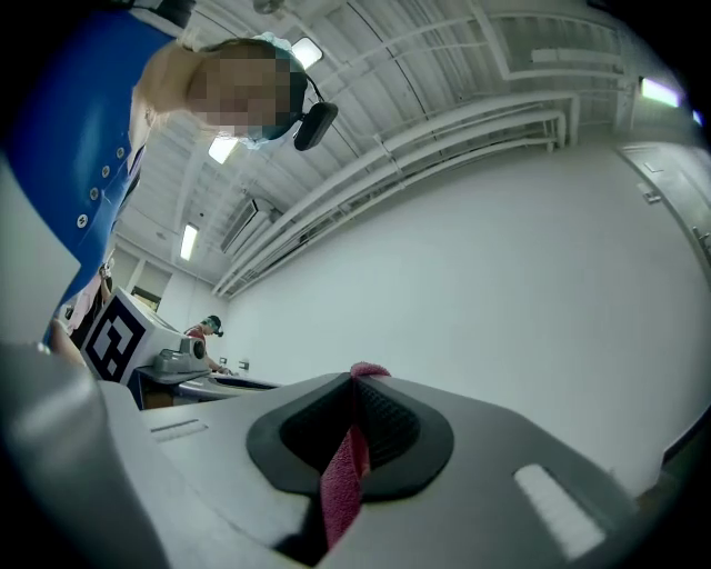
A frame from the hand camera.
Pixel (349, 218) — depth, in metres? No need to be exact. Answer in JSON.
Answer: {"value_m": 1.64}
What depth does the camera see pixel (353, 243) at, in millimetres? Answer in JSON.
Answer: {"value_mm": 1596}
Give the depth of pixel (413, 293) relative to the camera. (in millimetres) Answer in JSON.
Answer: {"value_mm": 1037}
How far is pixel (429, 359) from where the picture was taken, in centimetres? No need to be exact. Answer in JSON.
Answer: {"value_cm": 82}
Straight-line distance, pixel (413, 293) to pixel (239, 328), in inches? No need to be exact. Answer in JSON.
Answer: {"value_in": 116}
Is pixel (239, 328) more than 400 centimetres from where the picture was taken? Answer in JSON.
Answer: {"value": false}
